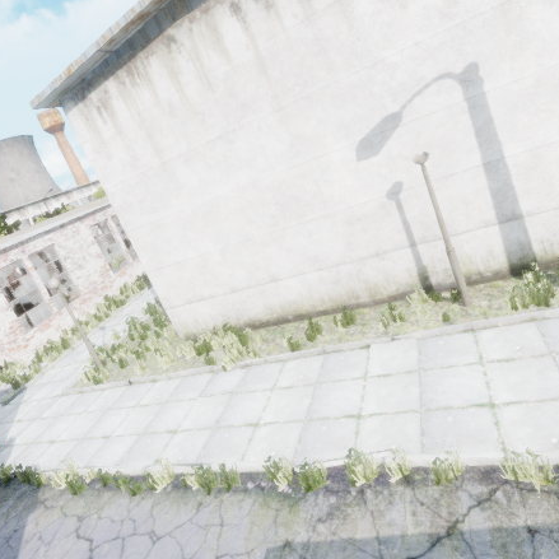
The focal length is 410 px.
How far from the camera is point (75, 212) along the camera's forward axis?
25.7 meters

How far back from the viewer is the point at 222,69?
29.2 feet

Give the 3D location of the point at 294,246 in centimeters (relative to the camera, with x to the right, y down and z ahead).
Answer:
(36, -87, 1037)

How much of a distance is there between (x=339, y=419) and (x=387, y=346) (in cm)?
199

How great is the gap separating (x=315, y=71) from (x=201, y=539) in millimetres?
8680

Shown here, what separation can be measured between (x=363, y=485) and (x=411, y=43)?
25.5 feet

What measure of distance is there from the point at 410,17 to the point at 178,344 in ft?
32.8

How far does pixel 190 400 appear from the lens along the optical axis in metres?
9.74

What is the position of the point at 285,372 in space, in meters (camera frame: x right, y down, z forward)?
(0.10, 2.02, 9.27)

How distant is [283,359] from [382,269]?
126 inches

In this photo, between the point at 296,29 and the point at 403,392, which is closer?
the point at 403,392

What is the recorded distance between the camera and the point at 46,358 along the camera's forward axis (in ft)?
53.5

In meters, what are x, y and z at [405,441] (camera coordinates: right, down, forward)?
(1.83, 2.35, 6.39)

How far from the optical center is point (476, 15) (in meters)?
7.31

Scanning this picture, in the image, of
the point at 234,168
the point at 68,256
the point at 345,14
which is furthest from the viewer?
the point at 68,256

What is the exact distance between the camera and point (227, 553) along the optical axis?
5.82 metres

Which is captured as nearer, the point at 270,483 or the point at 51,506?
the point at 270,483

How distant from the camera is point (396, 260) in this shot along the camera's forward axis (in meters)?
9.81

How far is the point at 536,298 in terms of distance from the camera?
7.94 m

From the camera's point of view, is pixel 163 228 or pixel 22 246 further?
pixel 22 246

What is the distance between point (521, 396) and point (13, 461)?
11361mm

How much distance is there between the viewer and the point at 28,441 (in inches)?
433

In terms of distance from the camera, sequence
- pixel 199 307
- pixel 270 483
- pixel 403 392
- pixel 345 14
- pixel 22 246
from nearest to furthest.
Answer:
pixel 270 483
pixel 403 392
pixel 345 14
pixel 199 307
pixel 22 246
